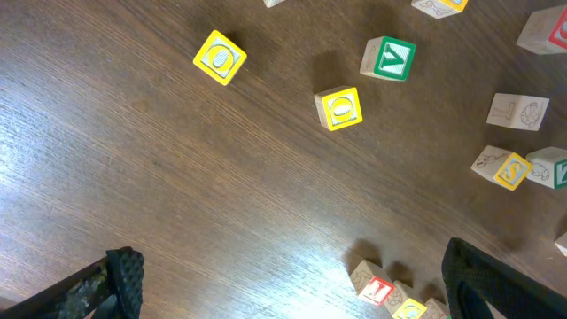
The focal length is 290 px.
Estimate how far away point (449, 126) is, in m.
0.291
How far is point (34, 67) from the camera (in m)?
0.232
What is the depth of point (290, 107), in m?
0.266
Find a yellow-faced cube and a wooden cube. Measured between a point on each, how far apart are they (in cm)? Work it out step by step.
Yellow-faced cube: pixel (219, 58), depth: about 21.9 cm
Wooden cube: pixel (500, 165), depth: about 27.6 cm
Offset across the image: about 27.3 cm
Depth offset = 27.6 - 21.9 = 5.7 cm
Distance = sqrt(offset across the image^2 + depth offset^2) = sqrt(27.3^2 + 5.7^2) = 27.9 cm
